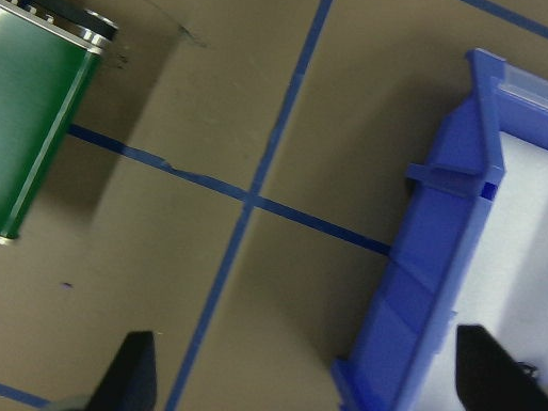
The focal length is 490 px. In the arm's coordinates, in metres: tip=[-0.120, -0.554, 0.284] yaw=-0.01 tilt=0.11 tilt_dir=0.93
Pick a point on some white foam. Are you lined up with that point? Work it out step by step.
White foam: pixel (537, 258)
Going straight down, the gripper lands at: (258, 218)
Error right in the image: about 0.259 m
Error up in the image: about -0.042 m
Image right, in the arm's axes = (cos(yaw), sin(yaw)) = (cos(-0.01), sin(-0.01)) = (1.000, -0.010)
Image up, in the arm's axes = (-sin(yaw), cos(yaw)) = (0.010, 1.000)
Move = error right * image right + error up * image up = 0.259 * (1.000, -0.010) + (-0.042) * (0.010, 1.000) = (0.259, -0.045) m
Goal = tip + move = (-0.120, -0.554) + (0.259, -0.045) = (0.139, -0.599) m
Length of the move = sqrt(0.259^2 + (-0.045)^2) = 0.263 m
Lined up (within 0.02 m)? 0.263 >= 0.02, so no
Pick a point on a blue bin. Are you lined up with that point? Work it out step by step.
Blue bin: pixel (409, 314)
Going straight down, the gripper lands at: (258, 218)
Error right in the image: about 0.109 m
Error up in the image: about -0.063 m
Image right, in the arm's axes = (cos(yaw), sin(yaw)) = (cos(-0.01), sin(-0.01)) = (1.000, -0.010)
Image up, in the arm's axes = (-sin(yaw), cos(yaw)) = (0.010, 1.000)
Move = error right * image right + error up * image up = 0.109 * (1.000, -0.010) + (-0.063) * (0.010, 1.000) = (0.108, -0.064) m
Goal = tip + move = (-0.120, -0.554) + (0.108, -0.064) = (-0.012, -0.618) m
Length of the move = sqrt(0.108^2 + (-0.064)^2) = 0.126 m
Lined up (within 0.02 m)? 0.126 >= 0.02, so no
